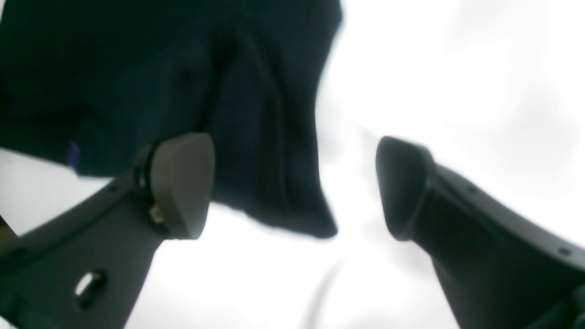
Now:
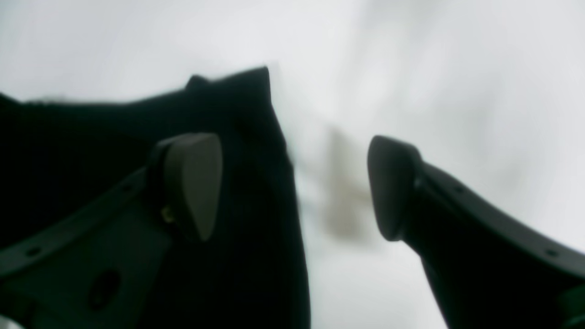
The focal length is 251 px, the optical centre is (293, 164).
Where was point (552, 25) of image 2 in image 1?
out of view
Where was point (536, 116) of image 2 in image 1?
out of view
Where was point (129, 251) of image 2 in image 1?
on the gripper
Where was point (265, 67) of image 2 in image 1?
out of view
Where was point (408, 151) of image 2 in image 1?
on the gripper
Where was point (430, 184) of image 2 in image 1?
on the gripper
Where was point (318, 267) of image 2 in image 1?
[334, 124]
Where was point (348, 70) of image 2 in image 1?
out of view
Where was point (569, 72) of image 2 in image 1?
out of view
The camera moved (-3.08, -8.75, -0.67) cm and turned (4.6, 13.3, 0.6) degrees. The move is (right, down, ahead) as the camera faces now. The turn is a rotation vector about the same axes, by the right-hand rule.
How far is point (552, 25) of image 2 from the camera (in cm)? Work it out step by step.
Same point in image 1: out of view, so can't triangulate
Depth by eye ≈ 16.6 cm
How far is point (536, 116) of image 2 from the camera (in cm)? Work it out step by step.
Same point in image 1: out of view, so can't triangulate
Depth by eye ≈ 16.4 cm
